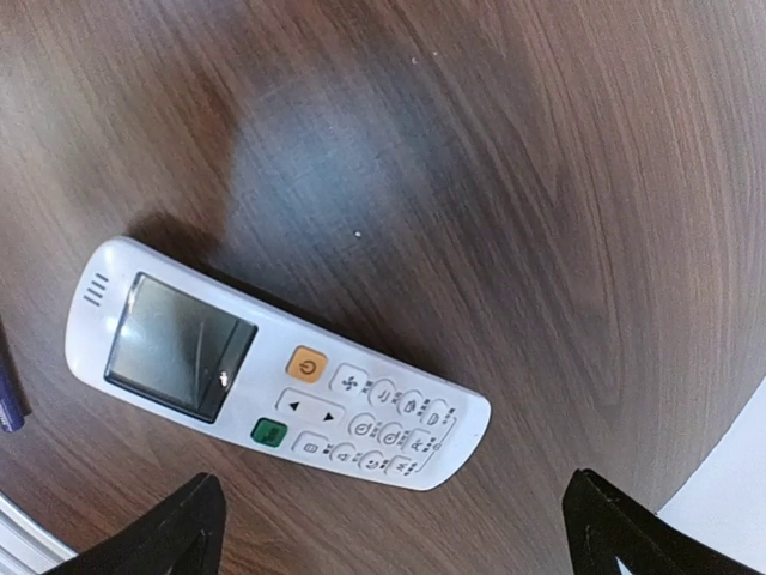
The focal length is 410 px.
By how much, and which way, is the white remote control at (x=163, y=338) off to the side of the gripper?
Looks like 6.3 cm to the left.

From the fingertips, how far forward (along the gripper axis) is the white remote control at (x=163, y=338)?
2.1 cm ahead.

